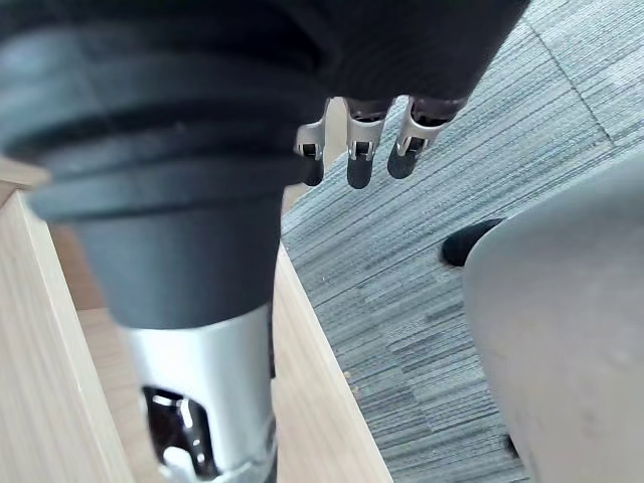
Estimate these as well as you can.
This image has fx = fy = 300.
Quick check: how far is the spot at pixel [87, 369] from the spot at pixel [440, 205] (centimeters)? 57.2 centimeters
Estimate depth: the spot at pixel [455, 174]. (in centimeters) 56.2 centimeters
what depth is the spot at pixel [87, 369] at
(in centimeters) 27.3 centimeters
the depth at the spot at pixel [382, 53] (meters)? 0.061 meters
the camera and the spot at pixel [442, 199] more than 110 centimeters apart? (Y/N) N
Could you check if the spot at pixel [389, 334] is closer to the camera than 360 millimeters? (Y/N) N
